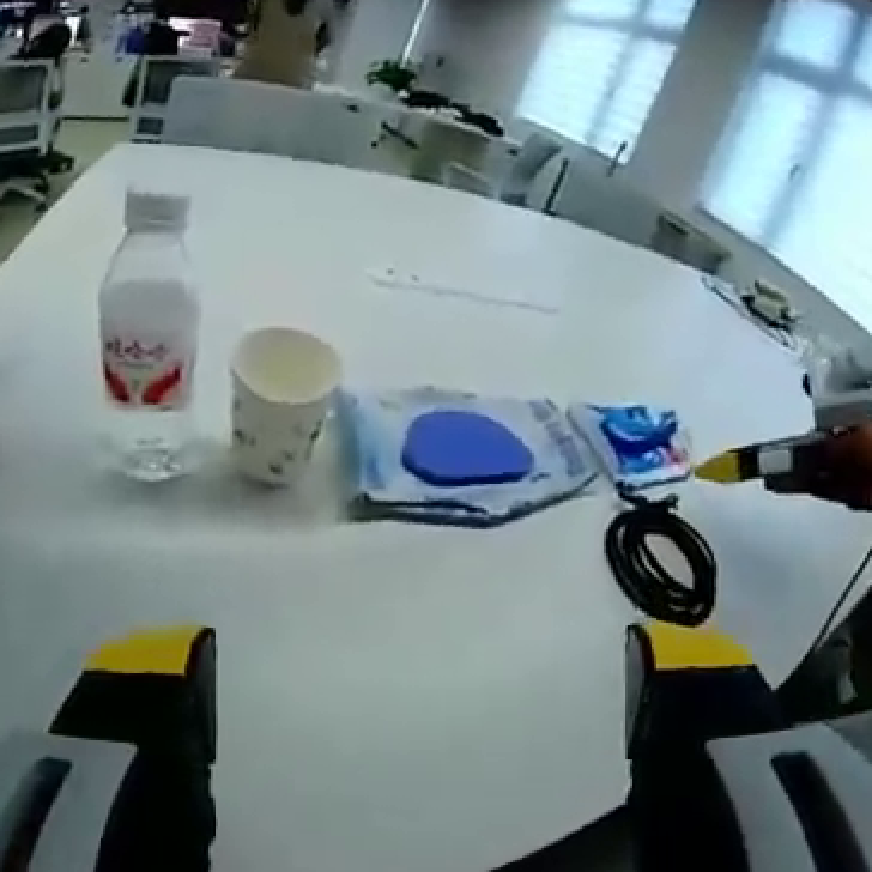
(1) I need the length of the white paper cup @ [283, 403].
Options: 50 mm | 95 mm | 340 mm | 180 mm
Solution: 95 mm
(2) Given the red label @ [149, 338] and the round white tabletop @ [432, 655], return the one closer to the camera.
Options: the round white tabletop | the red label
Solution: the red label
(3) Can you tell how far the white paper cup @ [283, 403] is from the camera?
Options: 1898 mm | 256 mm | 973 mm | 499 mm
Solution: 256 mm
